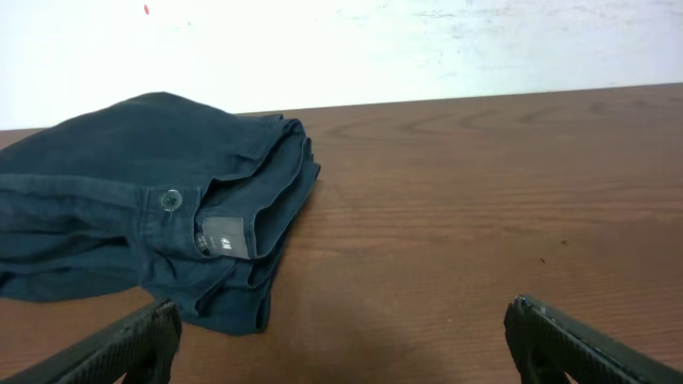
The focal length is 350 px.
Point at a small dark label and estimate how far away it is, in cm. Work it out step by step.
Position in the image: (226, 237)
Endpoints: (199, 238), (244, 238)
Span in the image = 244 - 199 = 45 px
True span ≈ 3.3 cm
Distance = focal length · true span / span in the image = 350 · 3.3 / 45 = 25.7 cm
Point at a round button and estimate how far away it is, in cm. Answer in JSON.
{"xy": [169, 200], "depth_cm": 24.8}
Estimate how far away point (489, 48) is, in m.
0.583
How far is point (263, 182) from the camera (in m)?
0.314
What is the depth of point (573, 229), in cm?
34.9
